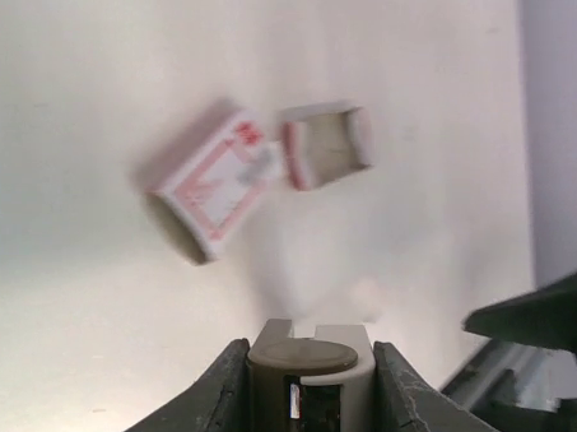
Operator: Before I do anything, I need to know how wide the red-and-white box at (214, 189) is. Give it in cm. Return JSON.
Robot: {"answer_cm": 3.7}
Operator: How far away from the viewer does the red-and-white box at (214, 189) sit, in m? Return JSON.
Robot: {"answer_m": 0.231}
